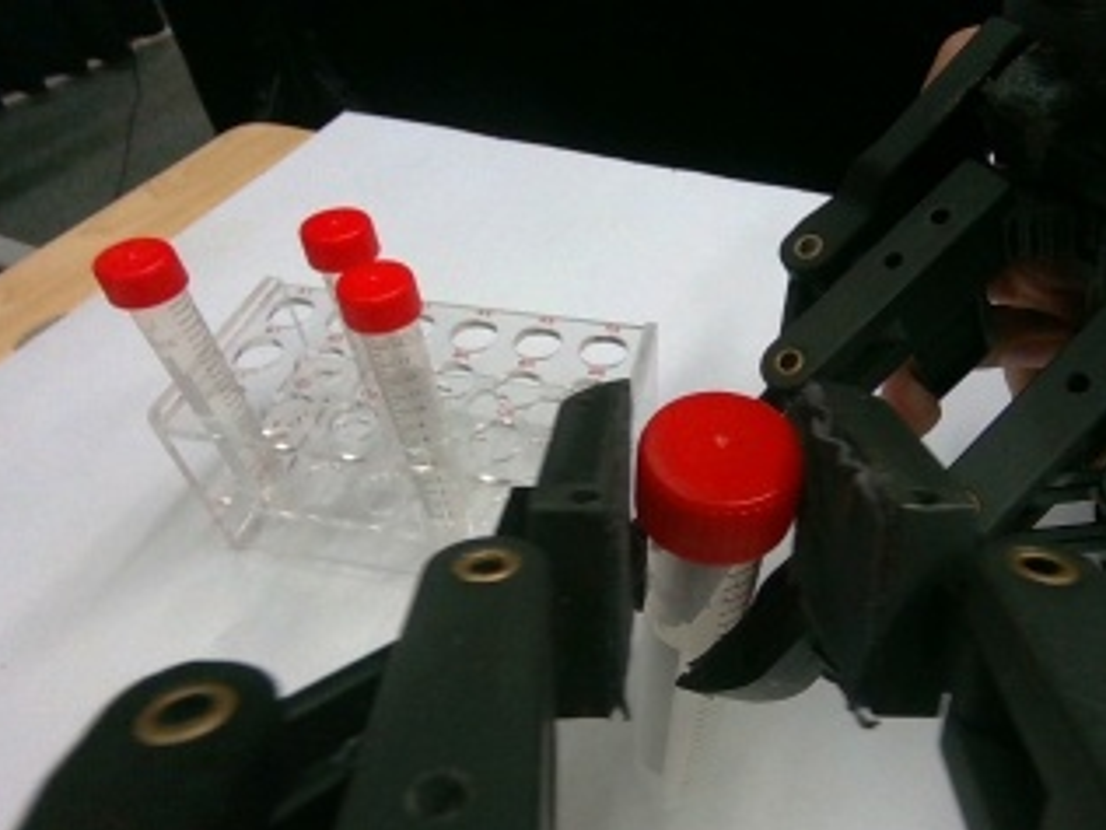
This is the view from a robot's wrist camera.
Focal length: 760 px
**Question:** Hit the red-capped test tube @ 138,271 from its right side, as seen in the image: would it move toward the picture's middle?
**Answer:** no

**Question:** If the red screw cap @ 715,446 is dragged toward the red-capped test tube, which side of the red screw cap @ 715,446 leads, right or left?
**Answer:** left

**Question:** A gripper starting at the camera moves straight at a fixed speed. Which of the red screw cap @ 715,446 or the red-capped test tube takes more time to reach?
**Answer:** the red-capped test tube

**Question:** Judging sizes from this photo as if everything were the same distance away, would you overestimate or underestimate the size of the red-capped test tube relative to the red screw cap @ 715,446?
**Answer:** underestimate

